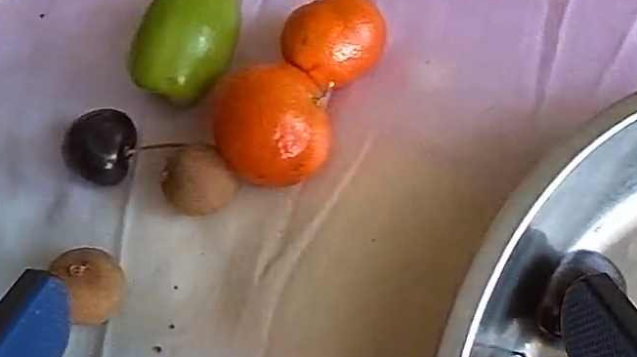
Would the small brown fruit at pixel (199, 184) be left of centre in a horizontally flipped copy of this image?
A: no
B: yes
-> A
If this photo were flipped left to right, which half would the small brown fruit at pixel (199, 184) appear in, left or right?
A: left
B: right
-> B
